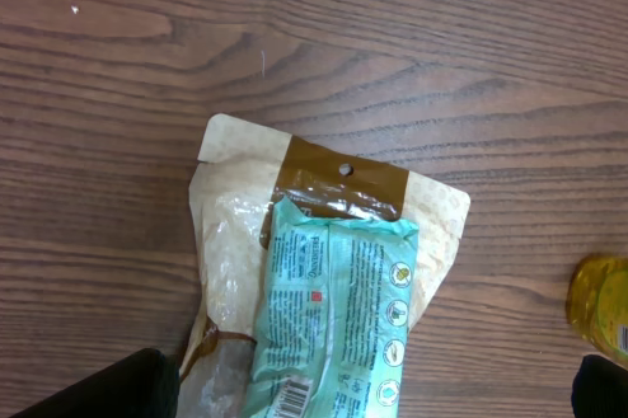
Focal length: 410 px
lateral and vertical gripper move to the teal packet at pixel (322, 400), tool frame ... left: 2.2 cm and down: 9.0 cm
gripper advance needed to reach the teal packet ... 7.1 cm
